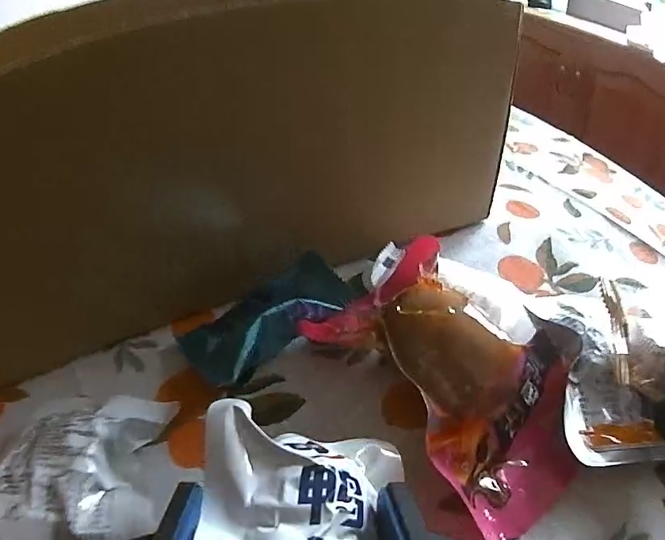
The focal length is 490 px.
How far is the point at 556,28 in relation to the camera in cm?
121.6

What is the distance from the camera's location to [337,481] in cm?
10.5

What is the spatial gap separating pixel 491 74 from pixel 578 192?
140 millimetres

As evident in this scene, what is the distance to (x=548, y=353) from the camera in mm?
160

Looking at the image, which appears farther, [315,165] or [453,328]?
[315,165]

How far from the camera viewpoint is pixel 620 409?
146mm

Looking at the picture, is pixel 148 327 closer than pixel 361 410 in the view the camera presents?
No

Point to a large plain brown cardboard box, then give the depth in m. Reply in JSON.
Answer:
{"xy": [142, 204], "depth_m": 0.157}

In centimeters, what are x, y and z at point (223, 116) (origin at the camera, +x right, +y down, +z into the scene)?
(-3.5, -5.2, 15.3)

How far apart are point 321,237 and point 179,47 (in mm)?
102

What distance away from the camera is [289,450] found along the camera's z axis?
109mm

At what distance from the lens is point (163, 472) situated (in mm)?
142

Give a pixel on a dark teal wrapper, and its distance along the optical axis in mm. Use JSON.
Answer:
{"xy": [253, 331], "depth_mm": 172}

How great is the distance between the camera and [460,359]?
0.143 metres

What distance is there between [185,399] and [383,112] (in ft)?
0.433

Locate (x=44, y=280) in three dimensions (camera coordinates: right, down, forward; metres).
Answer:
(-0.101, 0.000, 0.152)

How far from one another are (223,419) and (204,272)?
0.084m

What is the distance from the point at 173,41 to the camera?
129 millimetres
